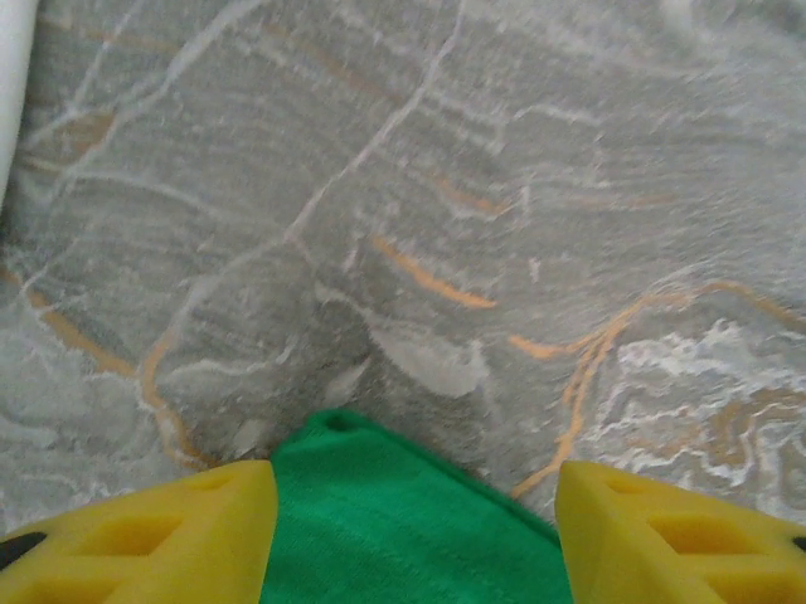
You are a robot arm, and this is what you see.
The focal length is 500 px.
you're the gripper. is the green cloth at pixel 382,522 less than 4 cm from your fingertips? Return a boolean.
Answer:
true
